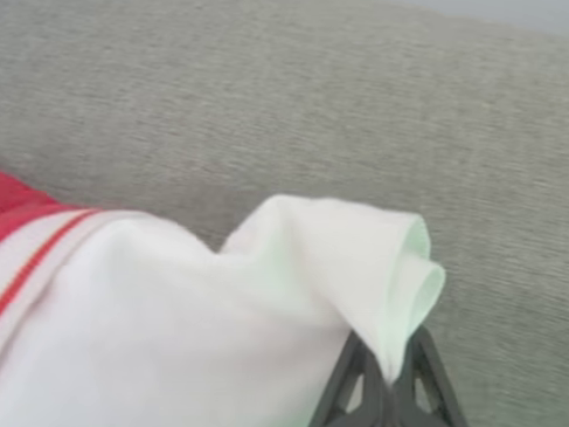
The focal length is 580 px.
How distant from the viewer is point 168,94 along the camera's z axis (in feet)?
0.769

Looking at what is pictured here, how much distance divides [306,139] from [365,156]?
0.023 m

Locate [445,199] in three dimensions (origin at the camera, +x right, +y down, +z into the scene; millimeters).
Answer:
(57, -5, 200)

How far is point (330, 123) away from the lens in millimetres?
221

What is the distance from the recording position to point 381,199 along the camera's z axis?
202mm

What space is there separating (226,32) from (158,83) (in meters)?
0.036

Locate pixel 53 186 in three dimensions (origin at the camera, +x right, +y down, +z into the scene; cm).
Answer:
(-8.0, -0.9, 21.9)

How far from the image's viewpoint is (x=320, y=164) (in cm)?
21.1

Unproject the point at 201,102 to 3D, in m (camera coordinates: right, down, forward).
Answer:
(-0.031, -0.042, 0.231)

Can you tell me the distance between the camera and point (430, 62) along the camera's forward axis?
0.757 ft

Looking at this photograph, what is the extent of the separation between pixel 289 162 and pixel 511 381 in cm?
10.7

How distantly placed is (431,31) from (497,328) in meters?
0.130

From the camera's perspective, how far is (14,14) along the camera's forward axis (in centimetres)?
26.4

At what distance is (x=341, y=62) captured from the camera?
235mm

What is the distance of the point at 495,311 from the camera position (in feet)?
0.590

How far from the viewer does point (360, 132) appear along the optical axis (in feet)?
0.712
